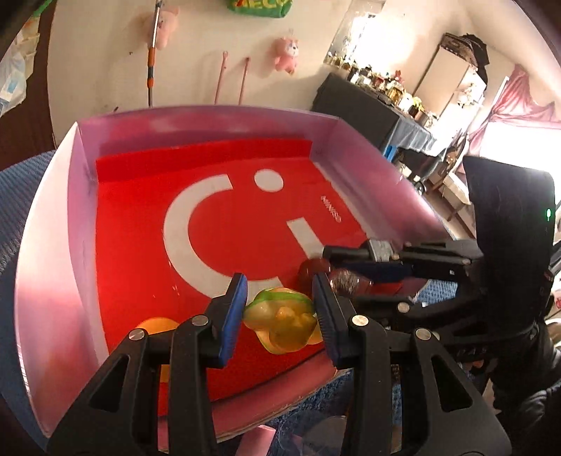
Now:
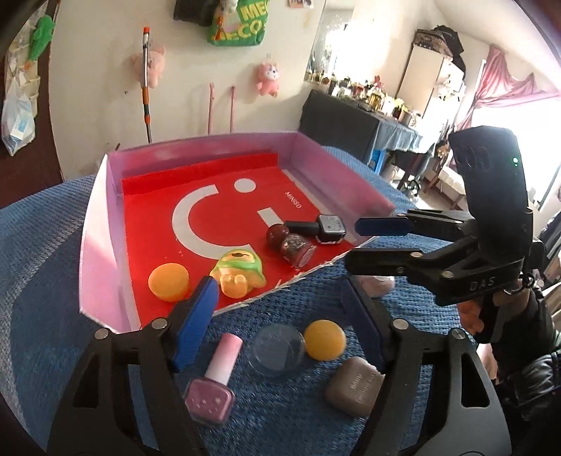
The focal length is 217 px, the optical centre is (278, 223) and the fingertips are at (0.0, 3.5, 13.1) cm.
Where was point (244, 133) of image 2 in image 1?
[270, 109]
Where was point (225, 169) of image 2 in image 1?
[242, 154]
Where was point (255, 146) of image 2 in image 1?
[283, 127]
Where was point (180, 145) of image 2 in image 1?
[183, 114]
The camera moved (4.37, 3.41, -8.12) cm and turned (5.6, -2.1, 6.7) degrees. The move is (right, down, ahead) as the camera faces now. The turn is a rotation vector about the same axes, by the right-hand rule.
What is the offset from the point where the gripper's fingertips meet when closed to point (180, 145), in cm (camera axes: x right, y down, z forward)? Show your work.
In image 1: (183, 114)
Lens distortion: too large to triangulate
Depth: about 26.3 cm
Right of the camera: about -13.5 cm
Down from the camera: about -10.8 cm
From the fingertips = (right, down, depth) - fingertips = (-13.5, -10.8, 26.3) - (0.0, 3.5, 13.1) = (-13.5, -14.3, 13.2) cm
If I closed now, would that point be between the fingertips? no
